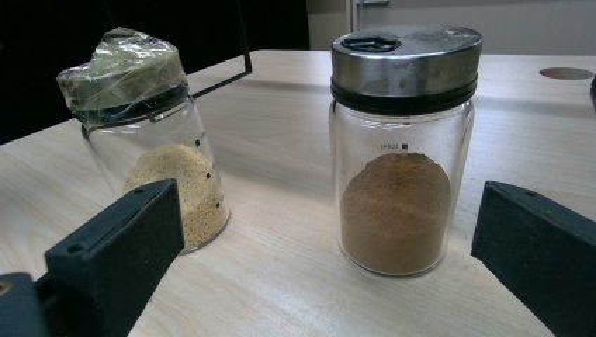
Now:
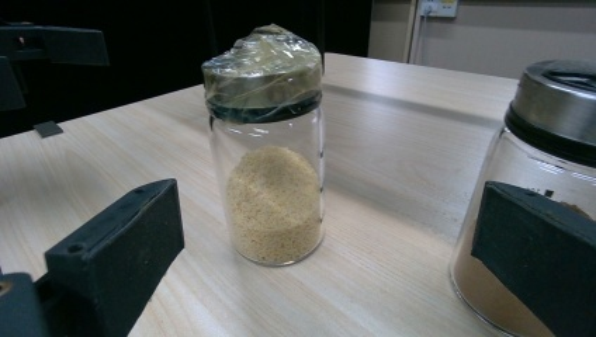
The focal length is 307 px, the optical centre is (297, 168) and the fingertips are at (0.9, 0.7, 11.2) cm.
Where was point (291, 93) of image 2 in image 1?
[142, 89]
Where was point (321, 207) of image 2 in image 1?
[219, 192]
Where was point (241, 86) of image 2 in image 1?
[88, 88]
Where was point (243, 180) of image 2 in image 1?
[139, 178]
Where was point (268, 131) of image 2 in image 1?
[139, 127]
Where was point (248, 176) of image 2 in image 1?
[143, 174]
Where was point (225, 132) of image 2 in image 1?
[101, 135]
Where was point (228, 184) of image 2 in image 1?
[125, 185]
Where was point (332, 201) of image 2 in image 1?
[242, 188]
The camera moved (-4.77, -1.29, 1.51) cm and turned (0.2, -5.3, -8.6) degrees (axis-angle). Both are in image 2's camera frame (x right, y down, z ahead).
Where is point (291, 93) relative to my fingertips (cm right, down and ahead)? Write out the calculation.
In image 1: (142, 89)
Lens distortion: small
Without the rotation = (142, 89) rotated by (-0.2, 5.3, 8.6) degrees = (189, 74)
Shift in x = 189 - 291 = -102 px
Pixels from centre = 189 - 297 = -108 px
Depth = (focal length × move right - pixels from centre × move ahead) / shift = (307 × (-4.77) - (-108) × 1.51) / (-102) = (-1464.39 - (-163.08)) / (-102) = -1301.31 / (-102) = 12.8 cm
Right of the camera = (x - centre x) × depth / focal length = (291 - 297) × 12.8 / 307 = -0.3 cm
Down from the camera = (y - centre y) × depth / focal length = (93 - 168) × 12.8 / 307 = -3.1 cm
From the fingertips = (right, down, depth) - fingertips = (-0.3, -3.1, 12.8) - (0.9, 0.7, 11.2) = (-1.2, -3.8, 1.6) cm
Between the fingers? no
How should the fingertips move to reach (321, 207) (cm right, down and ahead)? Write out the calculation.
In image 1: (219, 192)
Lens distortion: small
Without the rotation = (219, 192) rotated by (-0.2, 5.3, 8.6) degrees = (246, 183)
Shift in x = 246 - 321 = -75 px
Pixels from centre = 246 - 297 = -51 px
Depth = (focal length × move right - pixels from centre × move ahead) / shift = (307 × (-4.77) - (-51) × 1.51) / (-75) = (-1464.39 - (-77.01)) / (-75) = -1387.38 / (-75) = 18.5 cm
Right of the camera = (x - centre x) × depth / focal length = (321 - 297) × 18.5 / 307 = 1.4 cm
Down from the camera = (y - centre y) × depth / focal length = (207 - 168) × 18.5 / 307 = 2.4 cm
From the fingertips = (right, down, depth) - fingertips = (1.4, 2.4, 18.5) - (0.9, 0.7, 11.2) = (0.5, 1.7, 7.3) cm
Between the fingers? no
